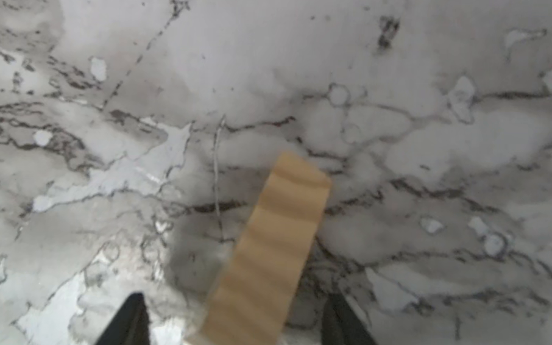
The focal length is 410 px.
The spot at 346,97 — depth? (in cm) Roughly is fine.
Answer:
10 cm
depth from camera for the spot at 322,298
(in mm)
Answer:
111 mm
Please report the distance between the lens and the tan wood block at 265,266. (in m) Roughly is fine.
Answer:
0.09 m
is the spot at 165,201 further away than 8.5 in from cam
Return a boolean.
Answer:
False
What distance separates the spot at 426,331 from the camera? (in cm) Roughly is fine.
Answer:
11 cm
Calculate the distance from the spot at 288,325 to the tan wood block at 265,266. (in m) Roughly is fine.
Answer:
0.03 m
